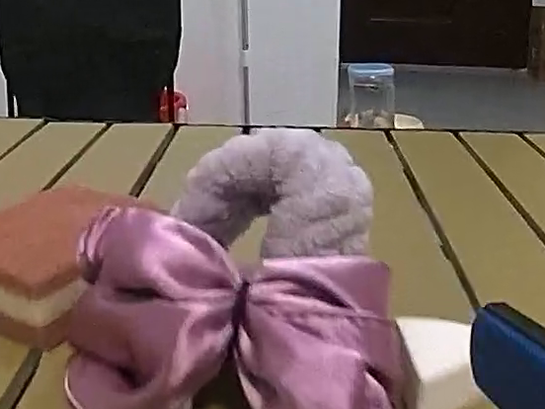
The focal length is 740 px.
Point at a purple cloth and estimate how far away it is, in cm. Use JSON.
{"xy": [169, 307], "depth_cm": 21.4}
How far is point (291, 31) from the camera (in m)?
1.776
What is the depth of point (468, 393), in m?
0.233
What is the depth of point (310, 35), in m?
1.775
